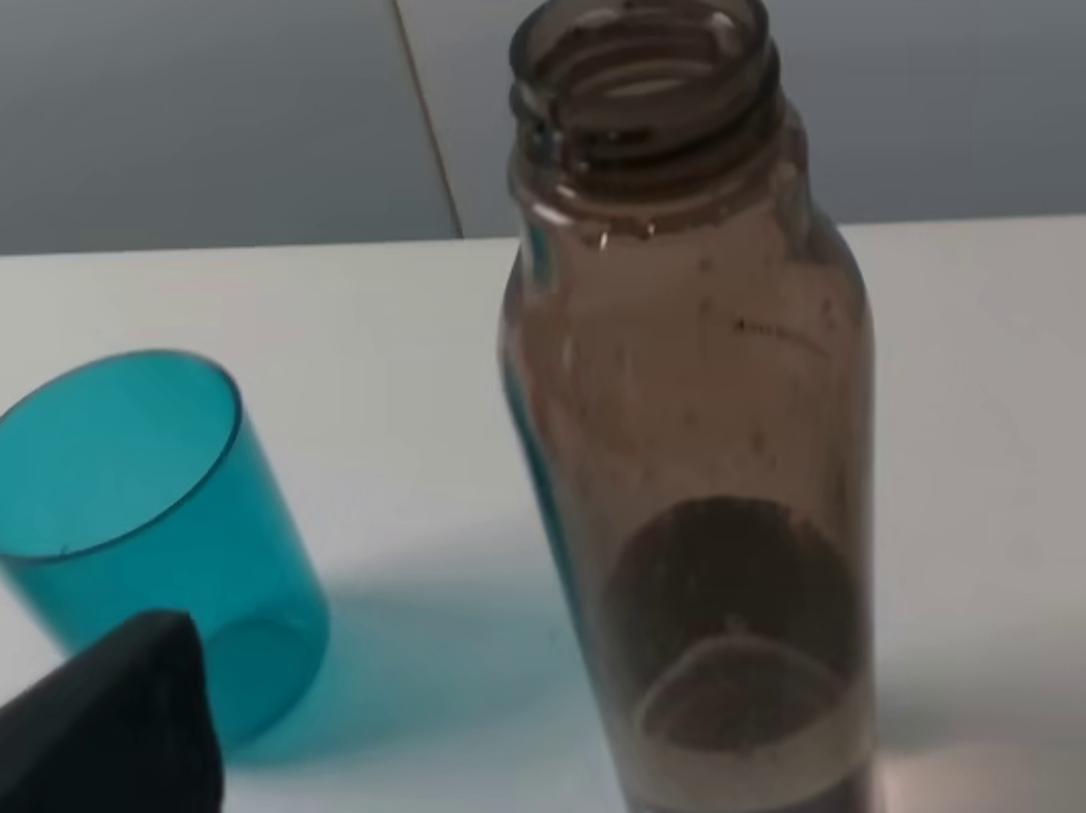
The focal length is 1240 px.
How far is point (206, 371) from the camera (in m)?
0.314
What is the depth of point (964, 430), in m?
0.390
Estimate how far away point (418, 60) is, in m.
0.598
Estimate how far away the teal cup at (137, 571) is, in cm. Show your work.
Actual size ≈ 6.2 cm
Edges: (37, 614), (286, 508)
Apparent size = sqrt((286 - 37)^2 + (614 - 508)^2) = 271 px
Distance from the camera = focal length * actual size / apparent size = 1240 * 6.2 / 271 = 28.4 cm
